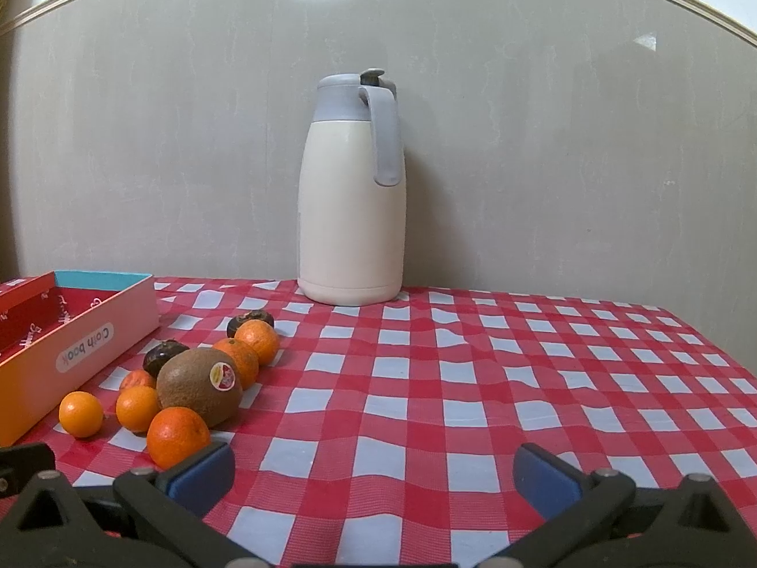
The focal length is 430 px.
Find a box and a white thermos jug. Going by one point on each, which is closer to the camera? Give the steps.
Box: pixel (35, 316), depth: about 38.0 cm
White thermos jug: pixel (352, 175), depth: about 42.8 cm
Compare the depths: 38.0 < 42.8
Closer to the camera: box
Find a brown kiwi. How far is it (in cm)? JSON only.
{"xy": [199, 379], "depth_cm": 24.6}
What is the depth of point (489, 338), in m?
0.42
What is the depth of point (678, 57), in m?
0.44
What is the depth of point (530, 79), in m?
0.49
